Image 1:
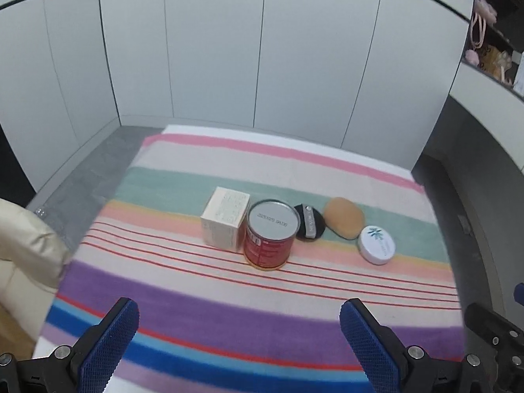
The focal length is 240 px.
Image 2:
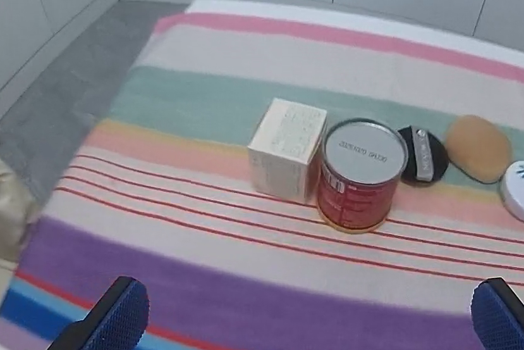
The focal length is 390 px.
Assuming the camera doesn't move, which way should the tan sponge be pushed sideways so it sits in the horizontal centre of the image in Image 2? left
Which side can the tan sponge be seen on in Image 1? right
